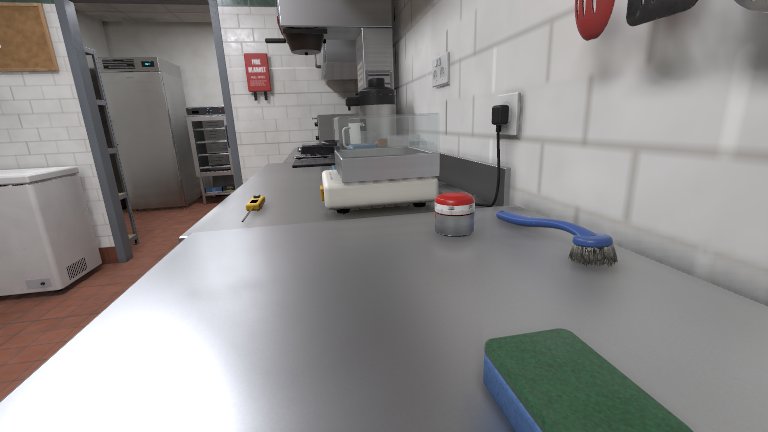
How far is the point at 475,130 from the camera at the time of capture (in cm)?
91.4

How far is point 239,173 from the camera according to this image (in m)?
3.055

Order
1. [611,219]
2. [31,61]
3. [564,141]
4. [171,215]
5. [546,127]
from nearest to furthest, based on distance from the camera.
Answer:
[611,219] < [564,141] < [546,127] < [31,61] < [171,215]

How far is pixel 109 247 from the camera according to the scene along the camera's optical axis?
3019mm

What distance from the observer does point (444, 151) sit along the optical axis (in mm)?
1151

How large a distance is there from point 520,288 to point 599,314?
0.247ft

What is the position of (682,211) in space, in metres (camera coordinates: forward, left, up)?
(0.406, -0.342, 0.005)

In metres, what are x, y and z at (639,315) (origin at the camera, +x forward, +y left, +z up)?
(0.318, -0.229, -0.089)

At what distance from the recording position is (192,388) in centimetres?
25.0

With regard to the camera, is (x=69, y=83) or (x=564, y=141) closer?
(x=564, y=141)

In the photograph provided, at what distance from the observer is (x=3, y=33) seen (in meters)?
2.523

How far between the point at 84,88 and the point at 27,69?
360 millimetres

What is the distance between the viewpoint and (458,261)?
453 millimetres

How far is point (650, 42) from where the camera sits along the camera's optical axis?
1.399 feet

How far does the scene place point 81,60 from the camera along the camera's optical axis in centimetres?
269.0

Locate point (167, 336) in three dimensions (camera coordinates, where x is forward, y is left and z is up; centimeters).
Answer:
(31.4, 19.2, -10.7)

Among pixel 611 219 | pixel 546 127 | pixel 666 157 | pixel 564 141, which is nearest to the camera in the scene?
pixel 666 157

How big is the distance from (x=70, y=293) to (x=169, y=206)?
8.828ft

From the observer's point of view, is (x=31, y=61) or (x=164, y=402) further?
(x=31, y=61)

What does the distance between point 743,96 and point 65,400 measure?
0.620m

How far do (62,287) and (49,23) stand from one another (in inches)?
75.14

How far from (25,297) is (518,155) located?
11.038 feet

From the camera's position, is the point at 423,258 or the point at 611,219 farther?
the point at 611,219
